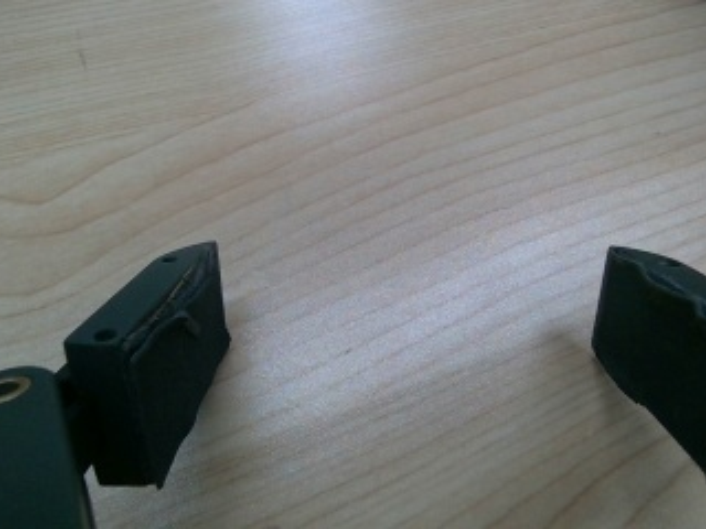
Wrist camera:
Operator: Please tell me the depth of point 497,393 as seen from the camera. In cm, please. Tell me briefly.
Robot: Looking through the camera, point 497,393 is about 9.7 centimeters away.
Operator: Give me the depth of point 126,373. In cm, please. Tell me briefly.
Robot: The distance between the lens and point 126,373 is 6.3 centimeters.
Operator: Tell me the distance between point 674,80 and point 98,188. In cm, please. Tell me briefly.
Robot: Measured in 3D, the distance from point 674,80 to point 98,188 is 16.4 centimeters.
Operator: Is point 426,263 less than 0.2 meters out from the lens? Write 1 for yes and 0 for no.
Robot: 1
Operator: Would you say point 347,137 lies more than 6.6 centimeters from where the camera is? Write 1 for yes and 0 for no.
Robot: 1
